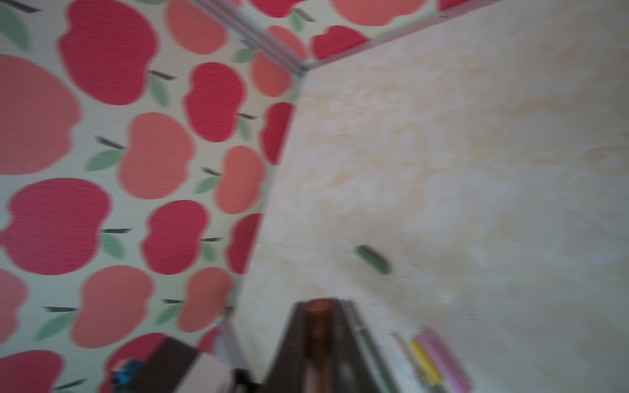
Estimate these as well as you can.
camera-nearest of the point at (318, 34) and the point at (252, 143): the point at (318, 34)
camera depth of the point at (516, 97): 24.7 centimetres
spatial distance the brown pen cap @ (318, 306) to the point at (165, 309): 68.6 centimetres
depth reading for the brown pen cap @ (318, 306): 8.5 centimetres
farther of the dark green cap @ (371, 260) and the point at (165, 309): the point at (165, 309)
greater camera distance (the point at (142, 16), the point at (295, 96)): the point at (295, 96)
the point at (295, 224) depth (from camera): 50.3 centimetres
